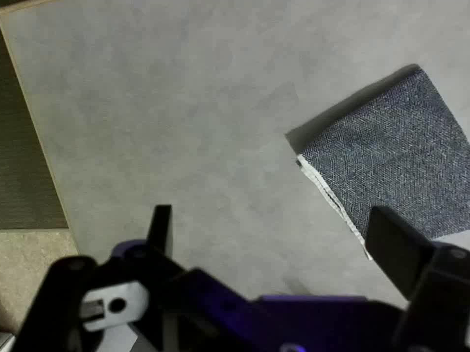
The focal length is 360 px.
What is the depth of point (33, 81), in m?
0.675
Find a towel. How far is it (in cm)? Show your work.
Location: (410, 157)
Endpoints: (348, 97), (438, 237)
Size in the image = √((438 - 348)² + (237 - 97)²) = 166 px
True size ≈ 26.6 cm
Depth = focal length × true size / size in the image = 360 × 26.6 / 166 = 57.7 cm
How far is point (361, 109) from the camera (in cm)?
53.4
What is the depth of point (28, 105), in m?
0.698
